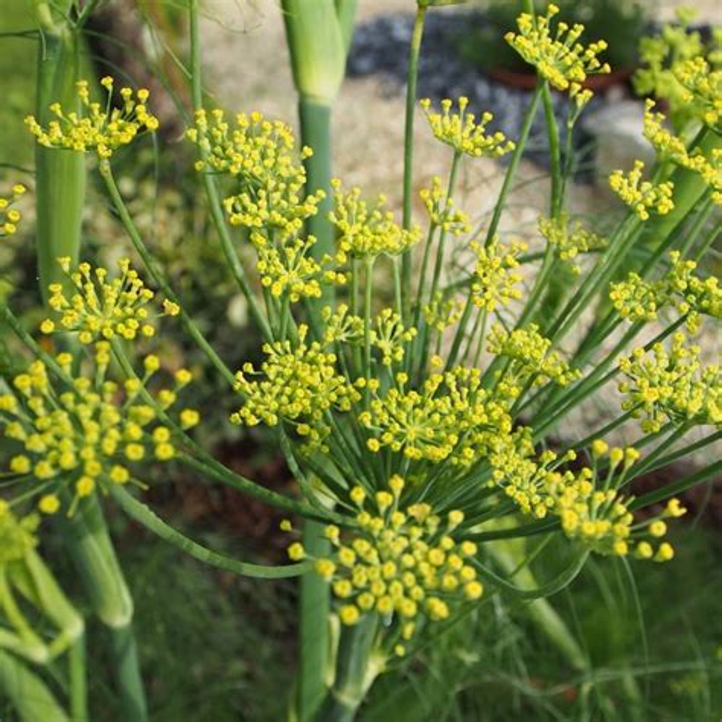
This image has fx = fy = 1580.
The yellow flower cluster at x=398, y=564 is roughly 4cm across.
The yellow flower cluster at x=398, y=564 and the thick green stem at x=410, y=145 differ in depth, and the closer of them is the yellow flower cluster.
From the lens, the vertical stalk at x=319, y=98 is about 42cm away.
